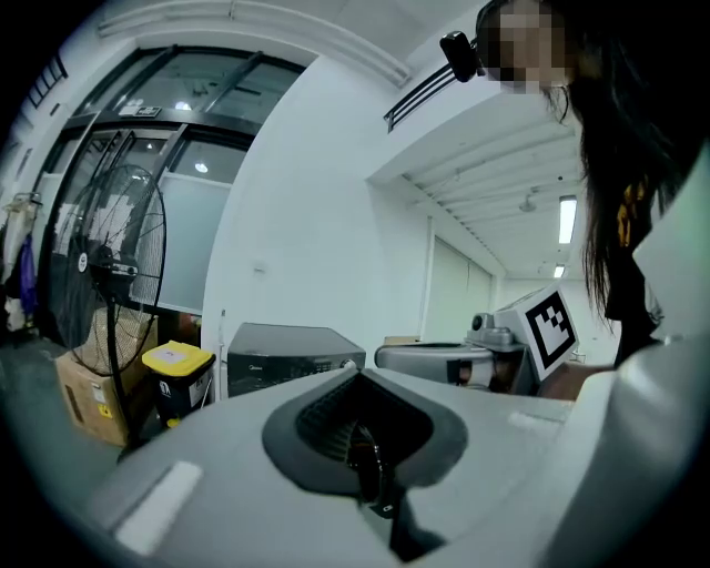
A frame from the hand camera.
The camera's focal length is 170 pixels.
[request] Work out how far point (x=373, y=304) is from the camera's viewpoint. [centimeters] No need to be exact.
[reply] 166 cm.
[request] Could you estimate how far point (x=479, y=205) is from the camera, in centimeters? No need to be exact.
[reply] 182 cm.
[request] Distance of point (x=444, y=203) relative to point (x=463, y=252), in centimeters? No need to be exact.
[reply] 124 cm.
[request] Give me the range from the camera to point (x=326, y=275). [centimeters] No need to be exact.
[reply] 140 cm.
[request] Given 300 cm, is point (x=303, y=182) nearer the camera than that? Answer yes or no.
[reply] Yes.
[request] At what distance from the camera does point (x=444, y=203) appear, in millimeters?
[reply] 2020 mm.
